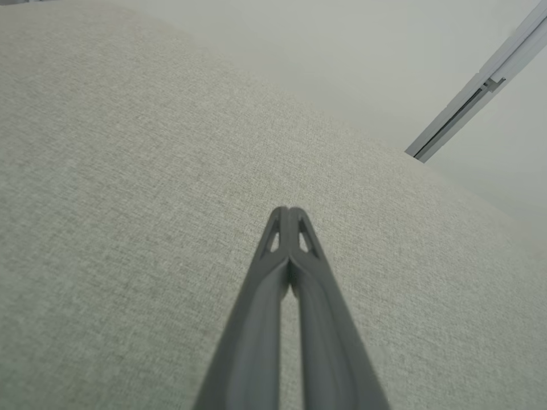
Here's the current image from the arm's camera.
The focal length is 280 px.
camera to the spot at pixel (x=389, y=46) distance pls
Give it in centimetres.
About 56 centimetres from the camera.
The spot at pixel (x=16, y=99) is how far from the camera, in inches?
Looks like 7 inches.
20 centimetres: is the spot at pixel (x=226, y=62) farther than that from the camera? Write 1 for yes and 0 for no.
1
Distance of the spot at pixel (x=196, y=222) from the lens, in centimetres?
Its depth is about 17 centimetres.
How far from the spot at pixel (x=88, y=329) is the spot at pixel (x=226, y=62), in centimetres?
~32 centimetres
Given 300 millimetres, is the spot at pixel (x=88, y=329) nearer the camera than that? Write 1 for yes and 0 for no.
1
